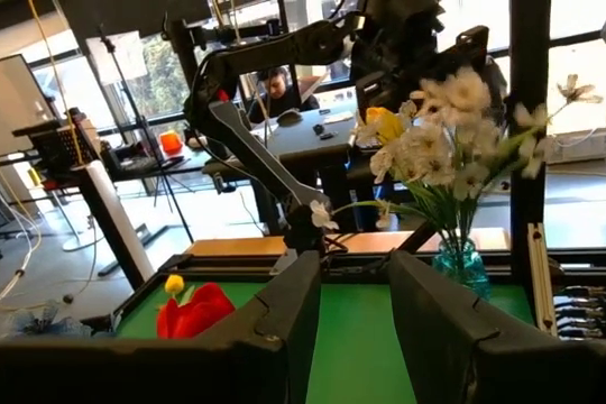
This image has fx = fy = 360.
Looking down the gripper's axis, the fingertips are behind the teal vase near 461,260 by 33.5 centimeters.
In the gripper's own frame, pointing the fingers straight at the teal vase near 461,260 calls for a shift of 17.4 centimeters to the right and 18.0 centimeters down.
